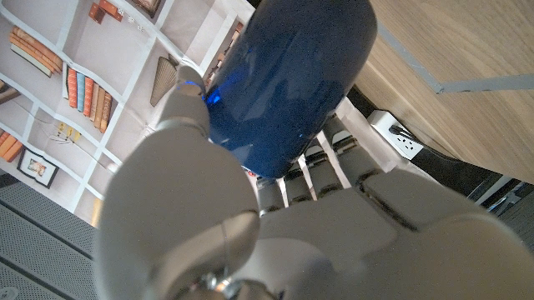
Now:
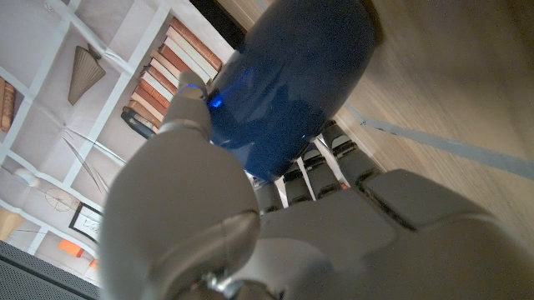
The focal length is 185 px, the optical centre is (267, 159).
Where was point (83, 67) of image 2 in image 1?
[163, 74]
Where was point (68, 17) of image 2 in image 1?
[154, 34]
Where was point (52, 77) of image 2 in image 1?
[139, 85]
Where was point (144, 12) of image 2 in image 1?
[215, 21]
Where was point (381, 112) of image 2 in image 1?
[475, 68]
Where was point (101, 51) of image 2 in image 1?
[179, 58]
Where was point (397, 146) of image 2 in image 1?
[485, 106]
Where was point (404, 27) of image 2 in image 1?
out of view
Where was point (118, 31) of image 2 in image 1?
[193, 40]
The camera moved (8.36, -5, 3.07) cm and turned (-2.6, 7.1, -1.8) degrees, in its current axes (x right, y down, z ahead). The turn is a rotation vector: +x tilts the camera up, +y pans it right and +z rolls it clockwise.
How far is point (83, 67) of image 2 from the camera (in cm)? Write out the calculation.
Match in image 1: (163, 74)
Lens distortion: small, but non-square pixels can throw off triangulation
Depth by eye ≈ 40.8 cm
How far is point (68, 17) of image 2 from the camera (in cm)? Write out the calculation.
Match in image 1: (154, 34)
Lens distortion: small, but non-square pixels can throw off triangulation
Depth by eye ≈ 38.7 cm
